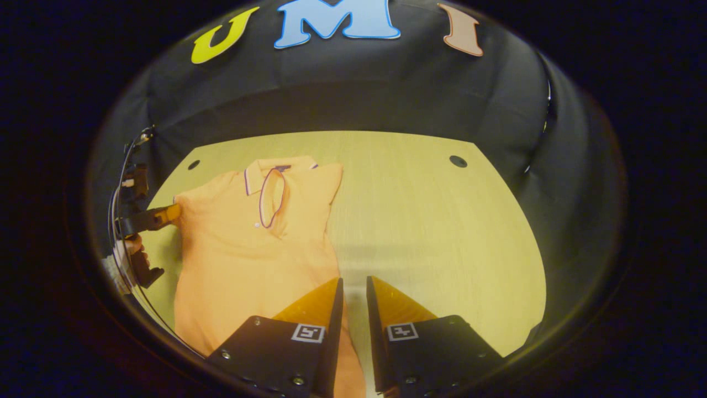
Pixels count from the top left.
Input: Depth estimate for the point at [314, 180], please. No need to be exact.
Output: 345 millimetres
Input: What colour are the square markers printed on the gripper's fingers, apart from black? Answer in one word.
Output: White
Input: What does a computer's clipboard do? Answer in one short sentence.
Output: It temporarily stores things you copy or cut so you can paste them elsewhere.
Input: Camera-to-table near [431, 221] range? No need to be exact.
Output: 282 millimetres
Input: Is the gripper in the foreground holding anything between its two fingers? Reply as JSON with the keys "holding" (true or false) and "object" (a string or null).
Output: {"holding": false, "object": null}
Input: Depth estimate for the shirt near [248, 249], please. No need to be exact.
Output: 241 millimetres
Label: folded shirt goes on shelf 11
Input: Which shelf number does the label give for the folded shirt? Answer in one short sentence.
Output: The label says the folded shirt goes on shelf 11.
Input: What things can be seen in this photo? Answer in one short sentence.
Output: There is an orange collared shirt on a pale table, gripper fingers in front, another gripper at the left, and big coloured letters on a dark backdrop.
